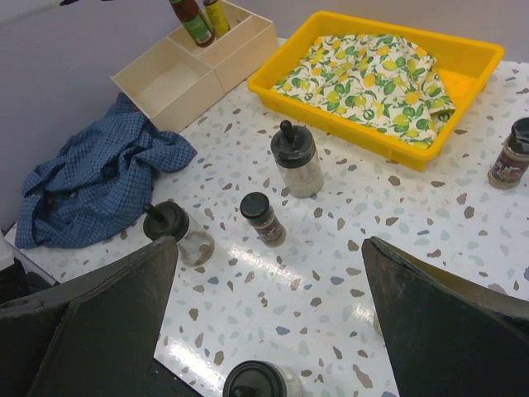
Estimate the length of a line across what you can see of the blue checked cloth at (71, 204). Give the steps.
Actual span ≈ 35.1 cm
Edges: (23, 247), (157, 130)
Span in pixels = √((157 - 23)² + (247 - 130)²) = 178 px
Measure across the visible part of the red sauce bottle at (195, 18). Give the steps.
Actual span ≈ 5.0 cm
Edges: (183, 26), (203, 14)
Span in pixels = √((203 - 183)² + (26 - 14)²) = 23 px
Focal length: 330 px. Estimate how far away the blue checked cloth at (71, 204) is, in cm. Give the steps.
Depth = focal length × actual span / span in pixels = 330 × 35.1 / 178 = 65.1 cm
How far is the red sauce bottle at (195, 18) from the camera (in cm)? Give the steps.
Depth = focal length × actual span / span in pixels = 330 × 5.0 / 23 = 71.7 cm
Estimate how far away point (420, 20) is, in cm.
60.9
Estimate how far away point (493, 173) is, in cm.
45.4
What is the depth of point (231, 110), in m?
0.696
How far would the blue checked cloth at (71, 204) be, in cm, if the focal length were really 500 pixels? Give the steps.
Depth = focal length × actual span / span in pixels = 500 × 35.1 / 178 = 98.6 cm
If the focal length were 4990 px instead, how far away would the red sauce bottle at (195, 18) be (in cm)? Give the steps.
Depth = focal length × actual span / span in pixels = 4990 × 5.0 / 23 = 1084.8 cm
